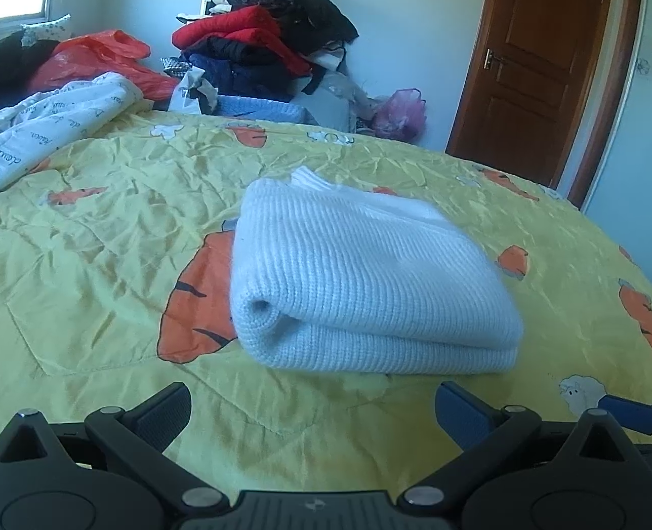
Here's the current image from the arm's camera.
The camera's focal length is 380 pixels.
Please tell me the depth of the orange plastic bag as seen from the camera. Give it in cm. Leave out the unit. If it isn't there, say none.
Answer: 77.6
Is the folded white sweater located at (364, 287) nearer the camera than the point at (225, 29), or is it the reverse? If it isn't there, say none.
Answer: folded white sweater located at (364, 287)
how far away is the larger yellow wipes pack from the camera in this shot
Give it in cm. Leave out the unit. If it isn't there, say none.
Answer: none
